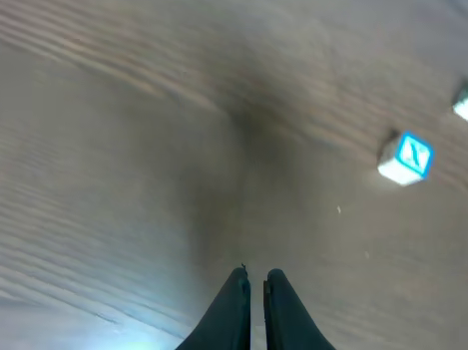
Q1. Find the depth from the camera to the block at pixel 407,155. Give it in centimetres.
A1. 27.6

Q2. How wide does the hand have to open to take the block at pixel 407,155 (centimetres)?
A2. 4.3

